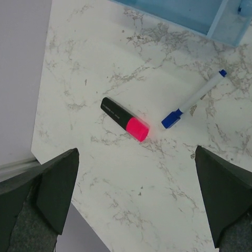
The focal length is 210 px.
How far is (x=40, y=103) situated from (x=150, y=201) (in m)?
0.381

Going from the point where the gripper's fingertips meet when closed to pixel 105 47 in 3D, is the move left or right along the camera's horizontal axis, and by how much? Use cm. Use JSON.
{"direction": "left", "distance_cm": 4.3}

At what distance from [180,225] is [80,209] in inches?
10.31

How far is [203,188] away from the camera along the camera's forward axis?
0.129m

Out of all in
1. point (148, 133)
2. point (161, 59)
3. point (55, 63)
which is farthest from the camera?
point (55, 63)

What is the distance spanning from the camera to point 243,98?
0.222m

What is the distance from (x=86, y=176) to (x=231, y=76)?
0.343 m

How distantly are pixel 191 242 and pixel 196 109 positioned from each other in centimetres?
19.4

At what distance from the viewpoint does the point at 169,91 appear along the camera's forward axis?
285 mm

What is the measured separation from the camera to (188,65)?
26.2cm

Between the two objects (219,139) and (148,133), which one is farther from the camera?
(148,133)

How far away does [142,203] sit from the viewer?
347 mm

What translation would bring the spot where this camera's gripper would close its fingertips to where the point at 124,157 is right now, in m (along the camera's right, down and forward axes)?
(-0.011, 0.036, 0.213)

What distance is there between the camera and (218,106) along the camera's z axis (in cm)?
24.3

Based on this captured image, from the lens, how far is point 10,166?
23.21 inches

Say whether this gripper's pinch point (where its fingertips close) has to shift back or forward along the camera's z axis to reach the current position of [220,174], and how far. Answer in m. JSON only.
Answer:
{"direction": "back", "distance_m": 0.049}

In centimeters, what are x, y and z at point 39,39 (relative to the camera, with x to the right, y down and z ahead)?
(-19.6, -19.7, 47.6)

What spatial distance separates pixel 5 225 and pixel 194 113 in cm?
23.9

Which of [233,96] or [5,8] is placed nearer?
[233,96]

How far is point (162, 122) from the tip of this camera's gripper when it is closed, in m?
0.145

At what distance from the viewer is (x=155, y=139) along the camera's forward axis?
31.2cm

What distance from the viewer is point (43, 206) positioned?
0.096 m

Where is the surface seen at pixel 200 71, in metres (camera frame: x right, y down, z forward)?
(0.093, -0.069, 0.252)

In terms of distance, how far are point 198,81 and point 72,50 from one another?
0.913 feet

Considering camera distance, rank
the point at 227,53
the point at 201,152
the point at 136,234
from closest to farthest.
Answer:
the point at 201,152 → the point at 227,53 → the point at 136,234

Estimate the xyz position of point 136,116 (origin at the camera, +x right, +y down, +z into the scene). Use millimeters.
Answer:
(18, -15, 331)

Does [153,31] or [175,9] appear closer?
[175,9]
